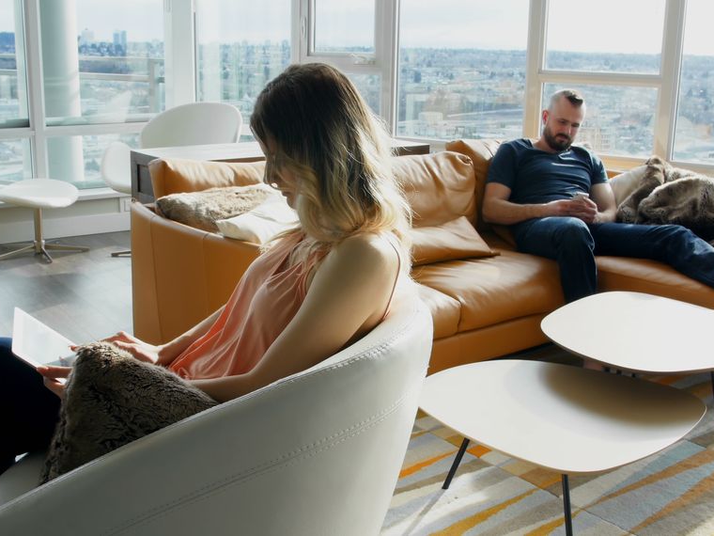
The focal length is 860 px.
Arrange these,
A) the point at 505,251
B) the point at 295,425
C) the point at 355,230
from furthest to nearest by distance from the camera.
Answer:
1. the point at 505,251
2. the point at 355,230
3. the point at 295,425

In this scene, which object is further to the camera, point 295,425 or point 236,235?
point 236,235

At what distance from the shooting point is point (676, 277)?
3342 mm

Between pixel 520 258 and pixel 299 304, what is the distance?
7.04ft

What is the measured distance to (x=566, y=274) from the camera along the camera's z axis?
3382 mm

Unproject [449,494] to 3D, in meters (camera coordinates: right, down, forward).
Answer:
(0.26, 0.64, 2.43)

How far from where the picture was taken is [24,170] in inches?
224

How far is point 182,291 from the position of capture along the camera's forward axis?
300 centimetres

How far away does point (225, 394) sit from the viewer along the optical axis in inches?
56.8

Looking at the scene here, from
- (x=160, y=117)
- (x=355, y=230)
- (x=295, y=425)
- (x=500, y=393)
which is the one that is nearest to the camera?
(x=295, y=425)

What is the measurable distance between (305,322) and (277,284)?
9.3 inches

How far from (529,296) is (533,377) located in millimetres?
951

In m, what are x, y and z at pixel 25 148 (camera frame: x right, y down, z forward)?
(-2.19, -0.79, 5.65)

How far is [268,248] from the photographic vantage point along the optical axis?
1891 mm

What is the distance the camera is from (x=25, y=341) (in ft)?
5.59

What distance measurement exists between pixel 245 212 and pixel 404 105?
296 centimetres

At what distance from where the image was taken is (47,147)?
570 cm

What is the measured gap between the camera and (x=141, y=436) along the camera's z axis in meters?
1.15

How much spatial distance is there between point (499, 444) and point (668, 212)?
2.11 meters

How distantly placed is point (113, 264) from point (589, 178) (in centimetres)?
268

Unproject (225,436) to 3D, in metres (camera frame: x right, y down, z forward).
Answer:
(-0.16, 0.21, 1.05)

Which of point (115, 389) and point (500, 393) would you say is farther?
point (500, 393)

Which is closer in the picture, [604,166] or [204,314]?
[204,314]
